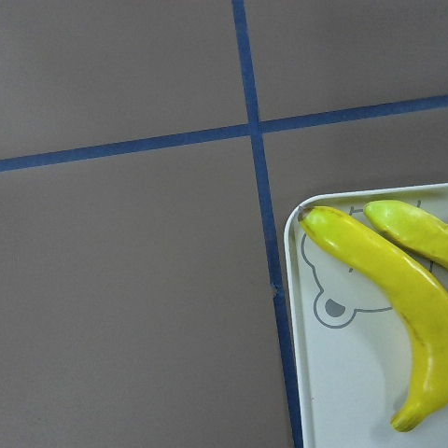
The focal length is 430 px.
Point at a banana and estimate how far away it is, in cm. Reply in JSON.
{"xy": [427, 310], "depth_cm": 32.5}
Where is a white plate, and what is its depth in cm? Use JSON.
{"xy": [350, 338], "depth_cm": 35.9}
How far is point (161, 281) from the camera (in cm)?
36.5
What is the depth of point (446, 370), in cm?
32.8
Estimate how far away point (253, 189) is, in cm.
36.3
